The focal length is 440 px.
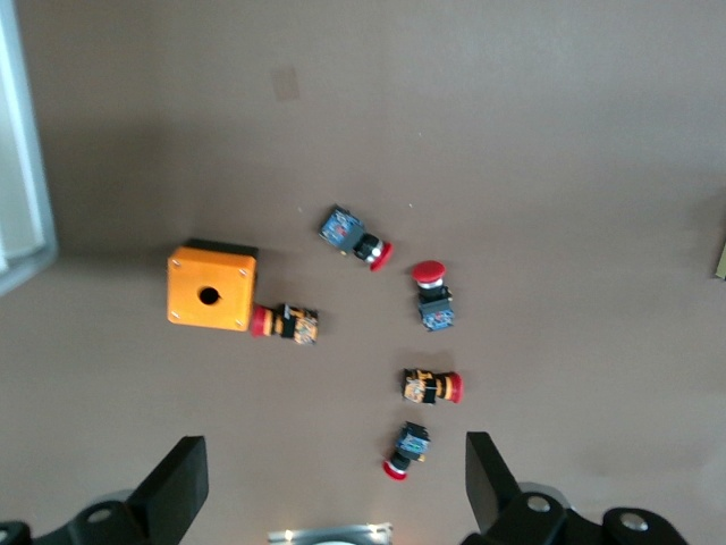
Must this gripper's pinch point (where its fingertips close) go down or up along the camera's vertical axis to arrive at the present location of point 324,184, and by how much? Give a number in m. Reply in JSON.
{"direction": "up", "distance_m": 0.160}

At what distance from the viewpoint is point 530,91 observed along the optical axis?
17.41 inches

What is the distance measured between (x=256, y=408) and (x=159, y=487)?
1.587 ft

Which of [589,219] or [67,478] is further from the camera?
[67,478]

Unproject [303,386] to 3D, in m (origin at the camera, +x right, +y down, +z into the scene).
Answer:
(-0.082, 0.141, 0.569)

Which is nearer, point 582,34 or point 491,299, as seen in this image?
point 582,34

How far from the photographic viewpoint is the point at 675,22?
42.7cm

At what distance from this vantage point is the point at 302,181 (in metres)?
0.460

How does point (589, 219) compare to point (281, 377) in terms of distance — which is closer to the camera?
point (589, 219)

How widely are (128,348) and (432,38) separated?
1.574 ft

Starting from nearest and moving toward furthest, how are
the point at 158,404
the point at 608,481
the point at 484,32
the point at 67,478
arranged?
1. the point at 484,32
2. the point at 158,404
3. the point at 67,478
4. the point at 608,481

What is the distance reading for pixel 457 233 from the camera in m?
0.500

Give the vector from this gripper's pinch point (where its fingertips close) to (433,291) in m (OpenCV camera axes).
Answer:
(0.086, -0.047, 0.333)

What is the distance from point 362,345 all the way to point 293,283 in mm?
120

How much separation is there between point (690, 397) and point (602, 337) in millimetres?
198

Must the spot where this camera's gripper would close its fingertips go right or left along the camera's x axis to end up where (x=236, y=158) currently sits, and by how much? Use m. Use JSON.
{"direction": "left", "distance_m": 0.122}

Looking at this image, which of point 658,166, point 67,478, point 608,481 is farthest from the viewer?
point 608,481

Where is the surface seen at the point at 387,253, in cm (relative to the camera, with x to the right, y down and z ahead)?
(2.3, -2.6, 47.5)

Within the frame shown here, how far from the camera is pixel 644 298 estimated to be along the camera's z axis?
0.559 metres

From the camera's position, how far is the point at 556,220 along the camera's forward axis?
1.652 feet

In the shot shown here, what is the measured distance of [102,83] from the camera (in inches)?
16.01

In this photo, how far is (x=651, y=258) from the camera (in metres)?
0.535

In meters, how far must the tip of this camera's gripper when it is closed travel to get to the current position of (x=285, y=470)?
0.521

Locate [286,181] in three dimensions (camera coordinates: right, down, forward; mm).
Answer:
(-84, -101, 459)

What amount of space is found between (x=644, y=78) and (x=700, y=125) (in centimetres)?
8.9

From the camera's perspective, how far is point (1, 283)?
15.38 inches

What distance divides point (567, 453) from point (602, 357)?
176mm
